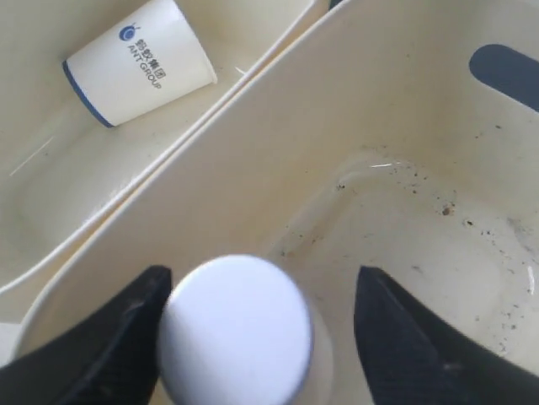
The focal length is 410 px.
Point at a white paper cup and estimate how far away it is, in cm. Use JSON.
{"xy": [139, 62], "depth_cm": 27.2}
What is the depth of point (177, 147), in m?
0.14
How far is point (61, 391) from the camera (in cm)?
6.0
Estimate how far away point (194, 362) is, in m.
0.10
